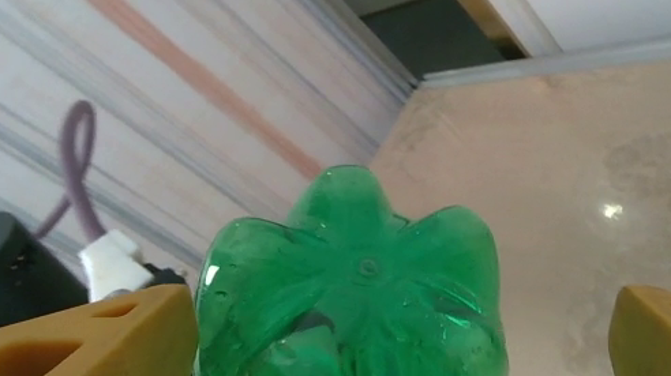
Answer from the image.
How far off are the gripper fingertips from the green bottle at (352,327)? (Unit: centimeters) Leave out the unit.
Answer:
1.3
